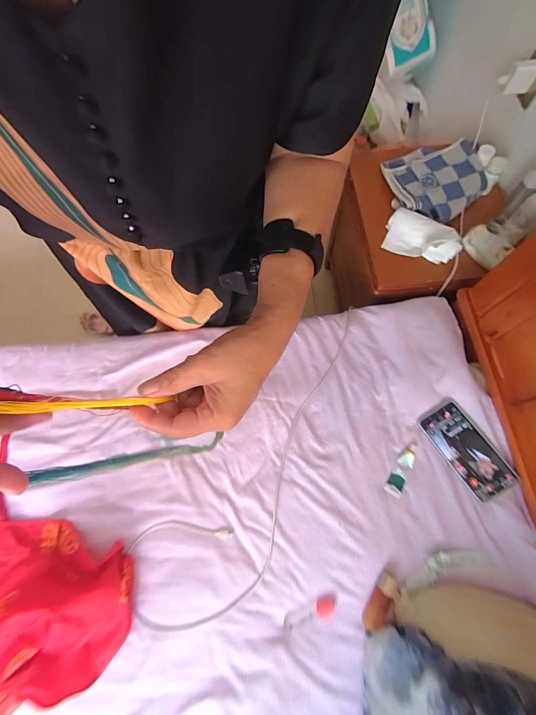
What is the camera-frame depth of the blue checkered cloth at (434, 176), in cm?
75.4
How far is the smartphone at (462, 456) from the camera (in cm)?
54.1
